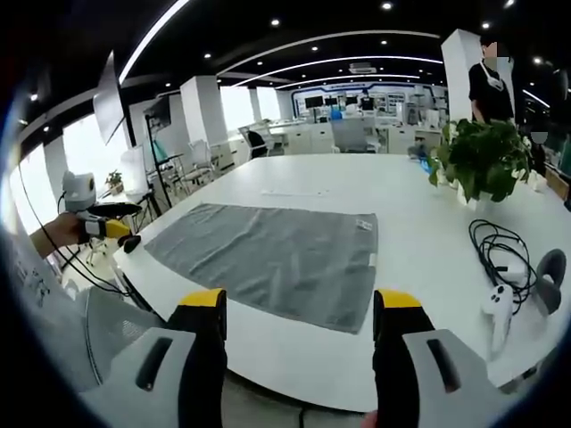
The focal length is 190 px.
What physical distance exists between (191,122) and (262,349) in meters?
5.117

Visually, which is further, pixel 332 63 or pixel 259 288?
pixel 332 63

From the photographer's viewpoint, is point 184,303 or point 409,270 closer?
point 184,303

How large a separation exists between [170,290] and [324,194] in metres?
0.562

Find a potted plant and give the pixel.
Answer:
(482,156)

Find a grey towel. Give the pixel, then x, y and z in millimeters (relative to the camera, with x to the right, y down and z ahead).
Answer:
(272,254), at (-52, 106, 425)

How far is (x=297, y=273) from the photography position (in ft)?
1.200

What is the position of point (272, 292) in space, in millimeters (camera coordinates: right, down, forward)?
(-43, 158, 332)

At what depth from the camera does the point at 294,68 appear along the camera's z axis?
4929 millimetres

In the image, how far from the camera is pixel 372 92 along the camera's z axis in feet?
17.809

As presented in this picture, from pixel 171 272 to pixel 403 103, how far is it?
375.5 cm

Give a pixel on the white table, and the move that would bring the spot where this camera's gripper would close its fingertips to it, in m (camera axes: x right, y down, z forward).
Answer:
[294, 177], offset (-0.013, -0.196, 0.738)

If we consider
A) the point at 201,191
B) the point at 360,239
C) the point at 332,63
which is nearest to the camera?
the point at 360,239

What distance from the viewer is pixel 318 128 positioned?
8.921ft

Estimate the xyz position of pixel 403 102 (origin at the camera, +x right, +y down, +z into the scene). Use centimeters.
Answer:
(194.6, -189.6, 260.3)

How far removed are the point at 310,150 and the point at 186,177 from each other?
221.3 cm

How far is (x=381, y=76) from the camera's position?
5011mm

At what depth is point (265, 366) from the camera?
0.203 m

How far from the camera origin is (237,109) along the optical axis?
18.002 ft

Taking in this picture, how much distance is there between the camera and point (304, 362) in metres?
0.205
